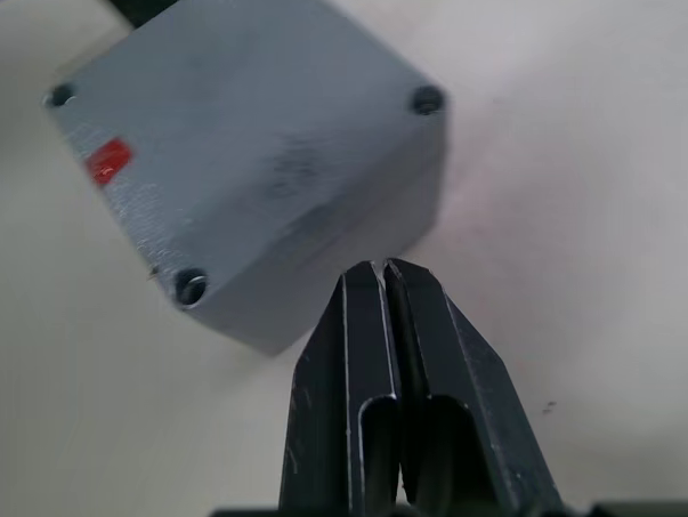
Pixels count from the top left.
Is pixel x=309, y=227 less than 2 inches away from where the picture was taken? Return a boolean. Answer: false
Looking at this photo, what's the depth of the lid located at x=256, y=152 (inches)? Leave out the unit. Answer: 4
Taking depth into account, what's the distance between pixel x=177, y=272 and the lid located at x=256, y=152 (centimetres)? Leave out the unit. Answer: 3
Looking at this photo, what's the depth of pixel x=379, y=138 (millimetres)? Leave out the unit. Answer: 93
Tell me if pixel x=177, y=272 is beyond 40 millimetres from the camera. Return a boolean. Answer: true
